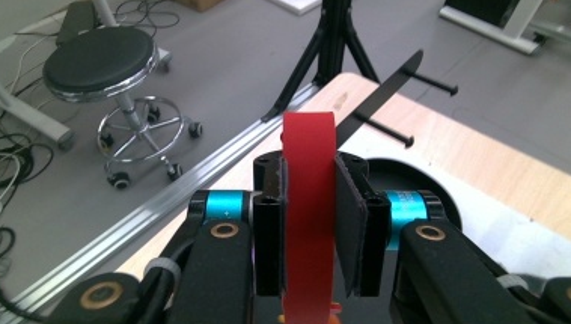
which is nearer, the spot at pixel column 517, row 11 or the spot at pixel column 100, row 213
The spot at pixel column 100, row 213.
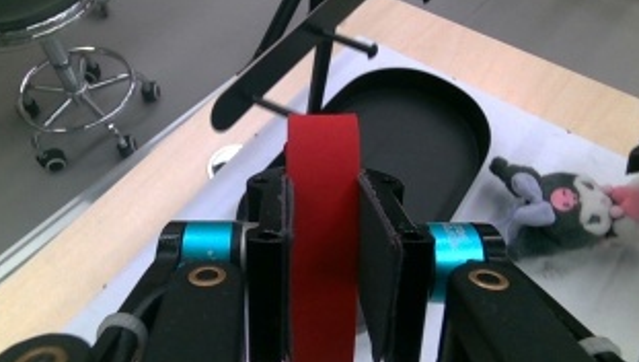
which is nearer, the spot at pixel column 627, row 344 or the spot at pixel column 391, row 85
The spot at pixel column 627, row 344.
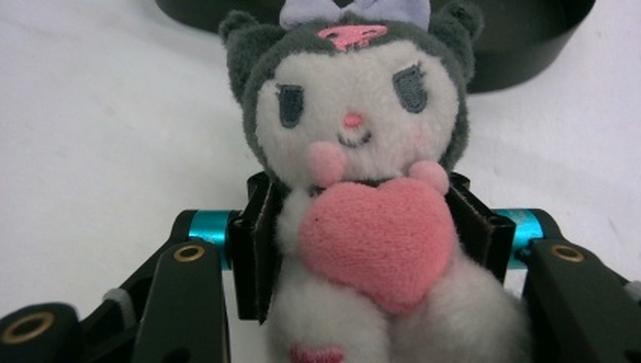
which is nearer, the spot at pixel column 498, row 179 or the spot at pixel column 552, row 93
The spot at pixel column 498, row 179.
